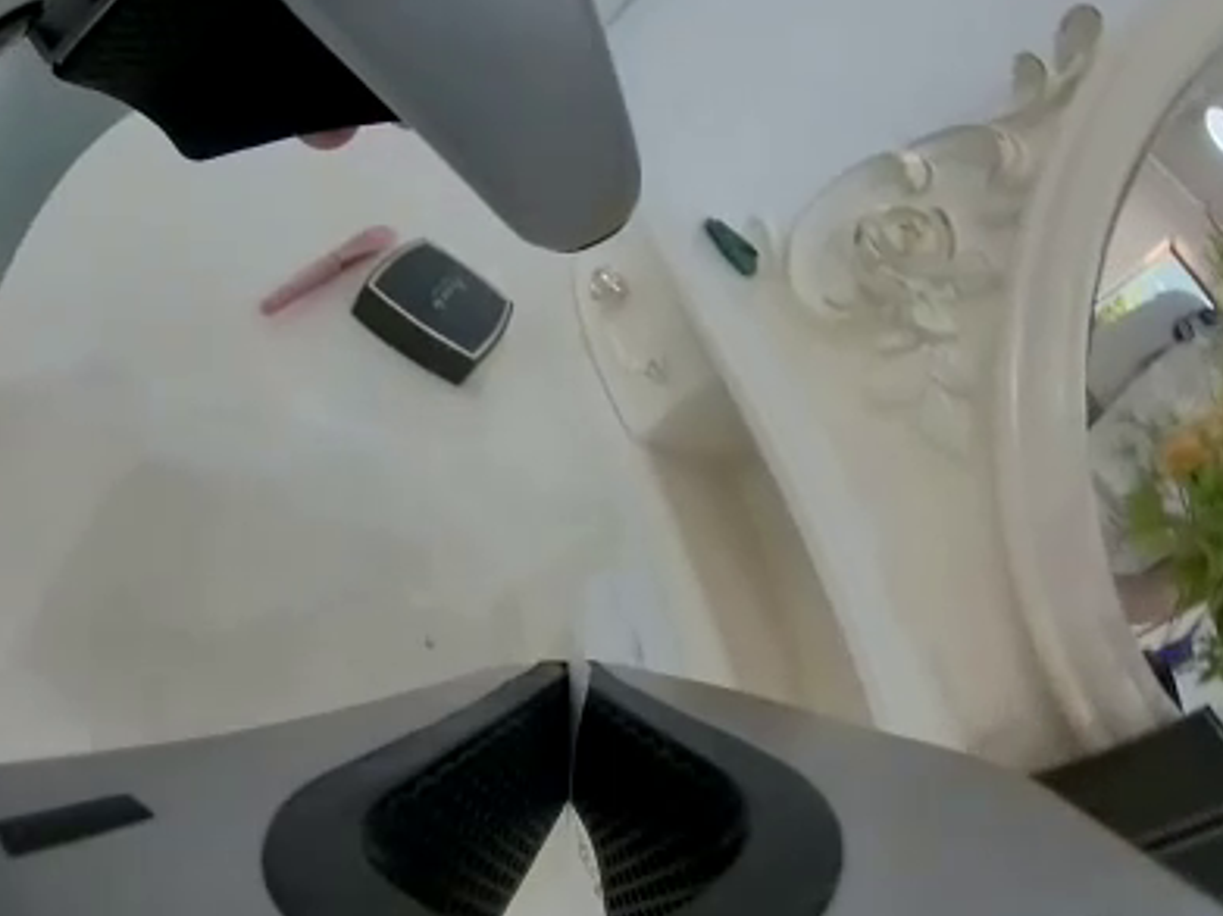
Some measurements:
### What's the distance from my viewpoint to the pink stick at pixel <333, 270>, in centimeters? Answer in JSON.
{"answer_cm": 21.0}

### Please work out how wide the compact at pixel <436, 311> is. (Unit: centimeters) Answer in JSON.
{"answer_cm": 6.8}

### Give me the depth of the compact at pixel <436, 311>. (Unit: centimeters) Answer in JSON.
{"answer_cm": 21.2}

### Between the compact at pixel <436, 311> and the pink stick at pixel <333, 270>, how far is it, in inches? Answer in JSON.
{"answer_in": 2.3}

